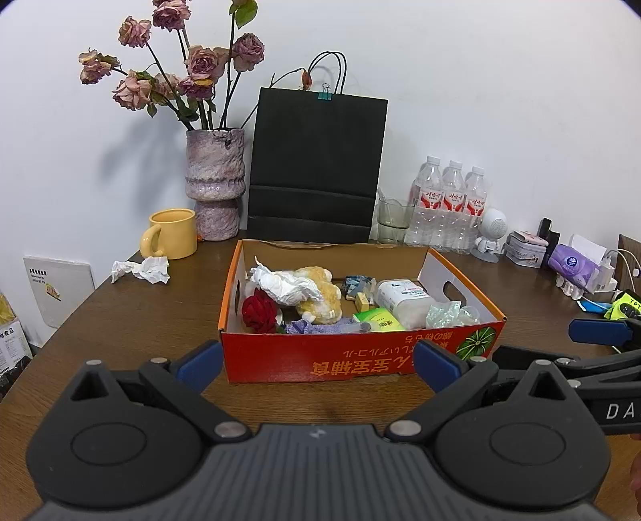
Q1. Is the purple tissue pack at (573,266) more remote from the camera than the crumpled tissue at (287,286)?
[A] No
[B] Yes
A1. B

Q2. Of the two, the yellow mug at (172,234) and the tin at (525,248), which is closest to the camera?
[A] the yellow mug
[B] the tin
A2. A

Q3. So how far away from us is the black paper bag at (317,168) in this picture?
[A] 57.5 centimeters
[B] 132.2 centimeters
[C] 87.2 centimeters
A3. A

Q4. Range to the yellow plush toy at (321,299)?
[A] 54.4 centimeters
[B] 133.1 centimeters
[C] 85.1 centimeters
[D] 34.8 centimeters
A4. D

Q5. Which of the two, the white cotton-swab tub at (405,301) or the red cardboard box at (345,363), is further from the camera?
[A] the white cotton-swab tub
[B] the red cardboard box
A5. A

